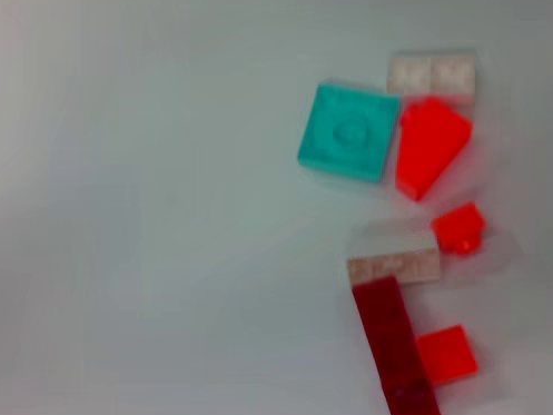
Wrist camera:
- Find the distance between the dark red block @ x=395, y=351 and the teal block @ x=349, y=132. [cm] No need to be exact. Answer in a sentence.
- Taking depth into account, the dark red block @ x=395, y=351 and the teal block @ x=349, y=132 are 8 cm apart.
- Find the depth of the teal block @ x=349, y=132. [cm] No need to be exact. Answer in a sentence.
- The z-distance from the camera to the teal block @ x=349, y=132 is 25 cm.
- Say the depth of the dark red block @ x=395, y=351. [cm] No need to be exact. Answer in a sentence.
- The dark red block @ x=395, y=351 has a depth from the camera of 22 cm.
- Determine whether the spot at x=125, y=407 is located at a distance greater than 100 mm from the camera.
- yep
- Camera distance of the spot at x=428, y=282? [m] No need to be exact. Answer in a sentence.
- The spot at x=428, y=282 appears at a camera distance of 0.24 m.
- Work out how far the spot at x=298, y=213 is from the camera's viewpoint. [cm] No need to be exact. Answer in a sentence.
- Relative to the camera, the spot at x=298, y=213 sits at a depth of 25 cm.
